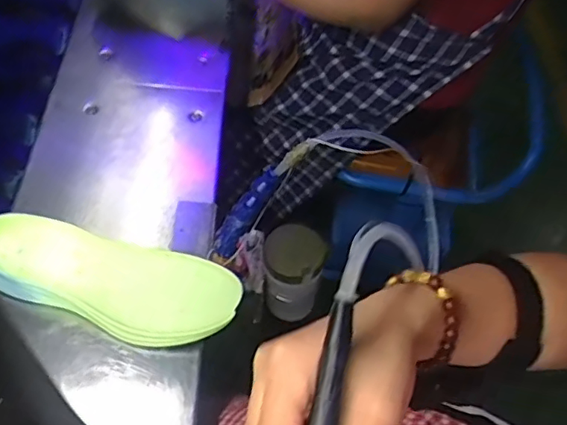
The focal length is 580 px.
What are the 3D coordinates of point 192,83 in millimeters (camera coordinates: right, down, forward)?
(-133, -188, 833)

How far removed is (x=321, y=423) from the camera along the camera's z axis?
251mm

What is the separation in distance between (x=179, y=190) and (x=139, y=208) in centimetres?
5.4

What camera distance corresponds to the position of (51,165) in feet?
2.35

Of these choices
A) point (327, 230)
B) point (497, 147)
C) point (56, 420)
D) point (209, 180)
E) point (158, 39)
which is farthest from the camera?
point (327, 230)

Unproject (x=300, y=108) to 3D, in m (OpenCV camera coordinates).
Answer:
(0.028, -0.177, 0.982)

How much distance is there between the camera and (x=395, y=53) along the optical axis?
862 millimetres

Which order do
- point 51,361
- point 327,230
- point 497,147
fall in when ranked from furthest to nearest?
1. point 327,230
2. point 497,147
3. point 51,361

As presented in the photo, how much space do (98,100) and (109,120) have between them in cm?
3.9

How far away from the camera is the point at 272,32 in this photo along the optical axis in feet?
3.81

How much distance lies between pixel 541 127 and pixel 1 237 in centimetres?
103.8

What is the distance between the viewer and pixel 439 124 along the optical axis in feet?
3.31

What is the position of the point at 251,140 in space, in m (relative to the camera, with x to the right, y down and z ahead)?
(-0.063, -0.139, 1.115)

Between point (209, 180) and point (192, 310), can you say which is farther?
point (209, 180)

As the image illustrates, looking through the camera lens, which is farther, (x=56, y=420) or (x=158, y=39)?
(x=158, y=39)

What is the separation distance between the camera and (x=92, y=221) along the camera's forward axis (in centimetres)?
67.5

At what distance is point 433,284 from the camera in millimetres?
320

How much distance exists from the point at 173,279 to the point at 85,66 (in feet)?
1.27

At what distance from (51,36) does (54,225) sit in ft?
1.50

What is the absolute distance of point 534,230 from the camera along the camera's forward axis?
1.73m

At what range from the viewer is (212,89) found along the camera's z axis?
83.1 cm

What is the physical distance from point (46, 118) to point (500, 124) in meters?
0.80

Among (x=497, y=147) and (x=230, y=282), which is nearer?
(x=230, y=282)
